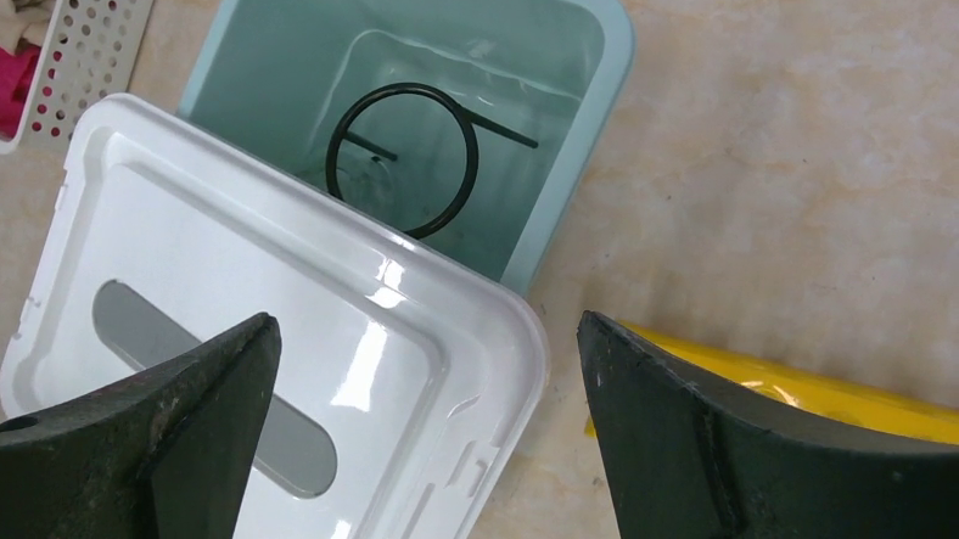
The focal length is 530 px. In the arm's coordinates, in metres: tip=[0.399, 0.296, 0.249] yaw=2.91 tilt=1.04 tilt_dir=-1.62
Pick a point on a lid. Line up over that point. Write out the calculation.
Lid: at (197, 241)
Where the gripper would land: (477, 323)
Error right in the image ~ -0.138 m
Error up in the image ~ 0.038 m
Image right, in the arm's axes = (cos(yaw), sin(yaw)) = (cos(2.91), sin(2.91)) = (-0.973, 0.230)
Image up, in the arm's axes = (-sin(yaw), cos(yaw)) = (-0.230, -0.973)
Move = error right * image right + error up * image up = -0.138 * (-0.973, 0.230) + 0.038 * (-0.230, -0.973) = (0.126, -0.069) m
Target = tip + move = (0.399, 0.296) + (0.126, -0.069) = (0.525, 0.227) m
Distance to move = sqrt(0.126**2 + (-0.069)**2) = 0.144 m
Lined up before the move (within 0.02 m)? 0.144 >= 0.02, so no
